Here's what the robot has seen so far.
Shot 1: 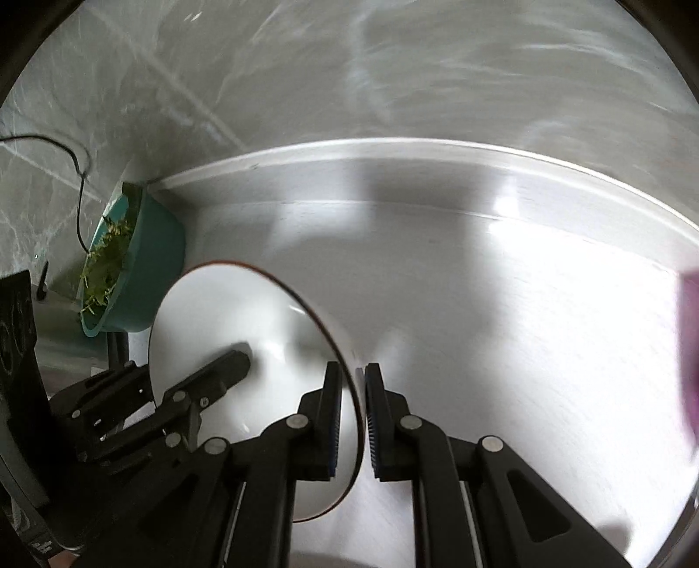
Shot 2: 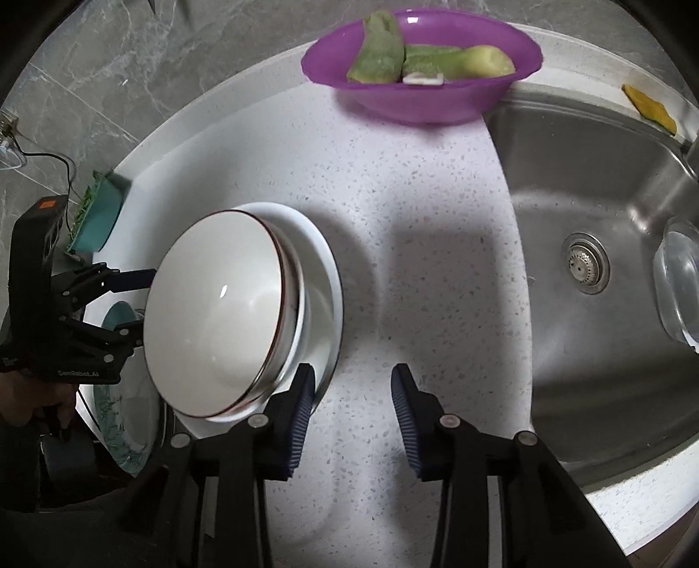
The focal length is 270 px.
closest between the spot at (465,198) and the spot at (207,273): spot at (207,273)
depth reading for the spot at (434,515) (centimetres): 13.3
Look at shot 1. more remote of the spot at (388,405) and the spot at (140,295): spot at (140,295)
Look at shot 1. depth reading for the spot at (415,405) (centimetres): 17.1
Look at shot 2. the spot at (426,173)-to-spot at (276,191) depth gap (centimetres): 4.7
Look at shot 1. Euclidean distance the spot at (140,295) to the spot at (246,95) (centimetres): 23.5
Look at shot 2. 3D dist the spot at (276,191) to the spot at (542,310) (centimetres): 40.8
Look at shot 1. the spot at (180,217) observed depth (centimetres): 30.8
